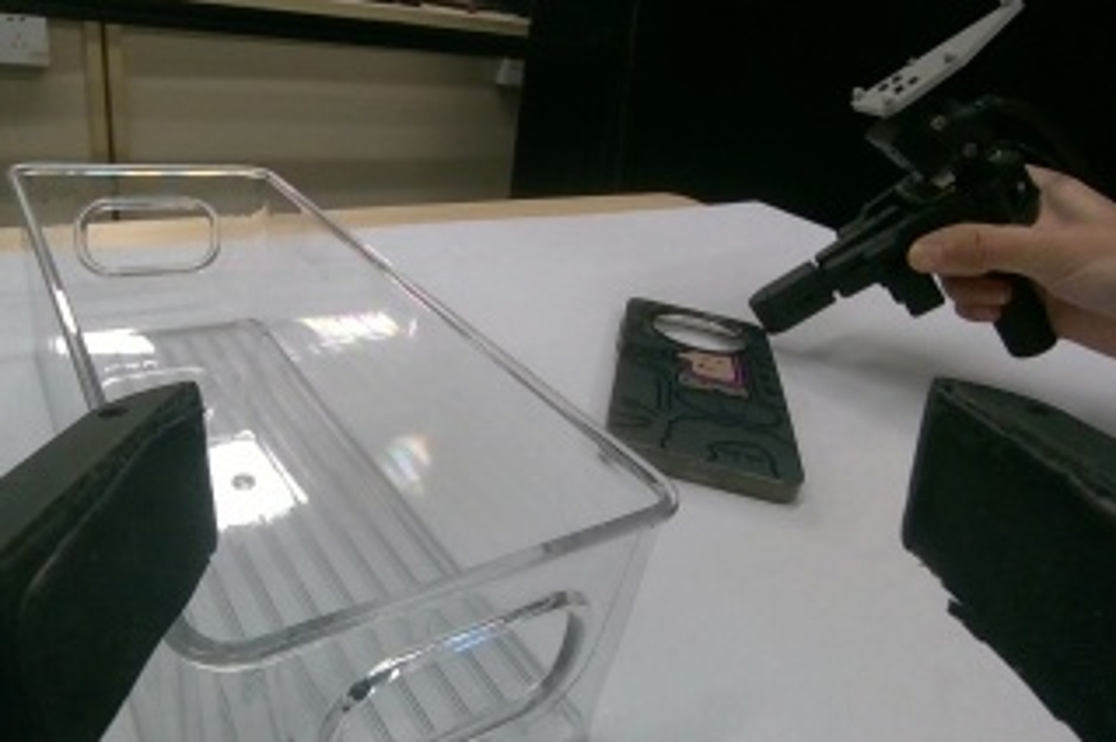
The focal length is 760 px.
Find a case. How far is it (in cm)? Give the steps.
Position in the image: (711, 397)
Opposite edges: (612, 375), (792, 420)
Apparent span = √((792 − 612)² + (420 − 375)²) = 186 px
True span ≈ 7.9 cm
Depth = focal length × true span ÷ apparent span = 760 × 7.9 ÷ 186 = 32.3 cm
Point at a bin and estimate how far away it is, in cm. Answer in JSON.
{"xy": [320, 453], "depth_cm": 27.6}
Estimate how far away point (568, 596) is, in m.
0.15
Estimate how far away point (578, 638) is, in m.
0.16
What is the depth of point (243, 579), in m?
0.22
